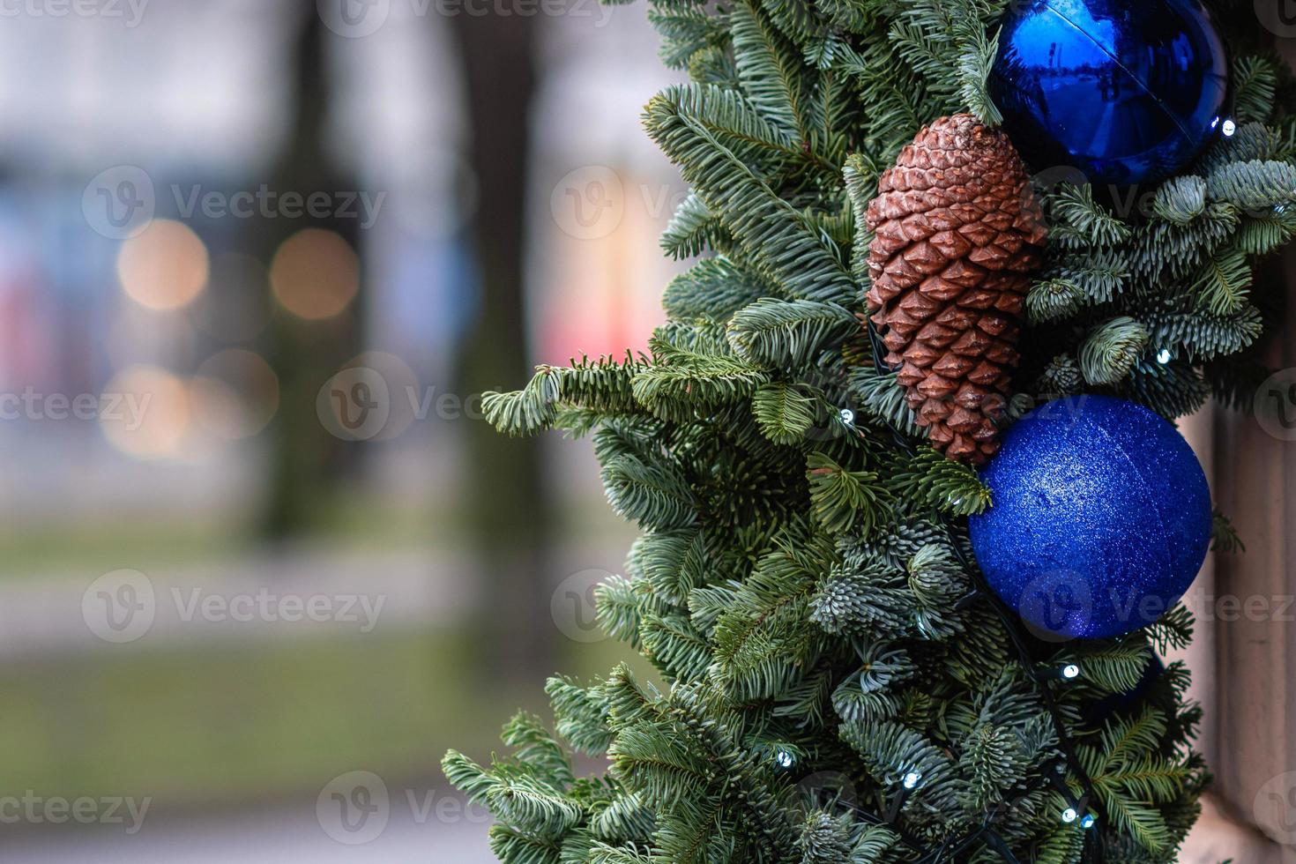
Q1. Please compute the straight-line distance between the blue glitter ornament ball located at (1091, 518) and the christmas ornament located at (954, 278).
[A] 0.09m
[B] 0.05m
A1. [A] 0.09m

Q2. Find the depth of the christmas ornament located at (954, 278).
[A] 0.45m
[B] 0.30m
A2. [A] 0.45m

Q3. What's the distance to the spot at pixel (894, 567) from the camera position?
[A] 0.46m
[B] 0.08m
[C] 0.14m
[D] 0.25m
A3. [A] 0.46m

Q4. For this image, determine the depth of the blue glitter ornament ball located at (1091, 518).
[A] 0.72m
[B] 0.45m
A4. [B] 0.45m

Q5. If I'm looking through this camera, how far away is the spot at pixel (756, 612)?
[A] 0.22m
[B] 0.46m
A5. [B] 0.46m

